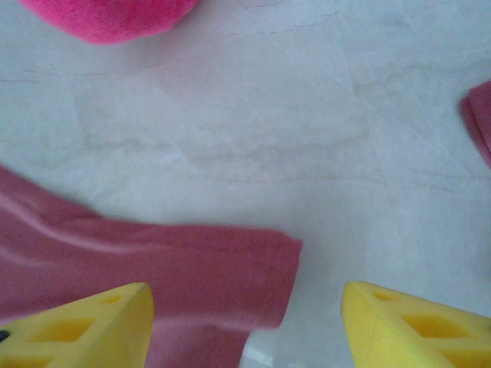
The separation between the fingertips and the cloth at pixel column 220, row 281 measures 5.7 cm.
